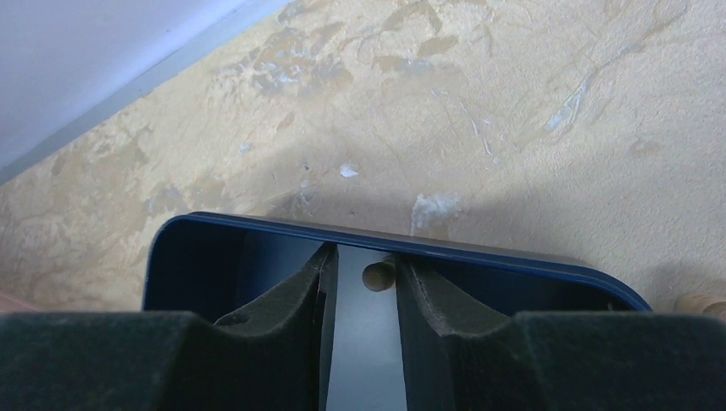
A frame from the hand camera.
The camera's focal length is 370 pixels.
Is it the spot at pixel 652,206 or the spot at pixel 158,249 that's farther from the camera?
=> I'd go with the spot at pixel 158,249.
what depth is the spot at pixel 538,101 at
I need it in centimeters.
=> Somewhere near 15.6 cm.
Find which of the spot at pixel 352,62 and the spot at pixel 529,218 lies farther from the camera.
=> The spot at pixel 352,62 is the farther one.
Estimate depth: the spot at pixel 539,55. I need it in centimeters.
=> The camera is 15.7 cm from the spot at pixel 539,55.
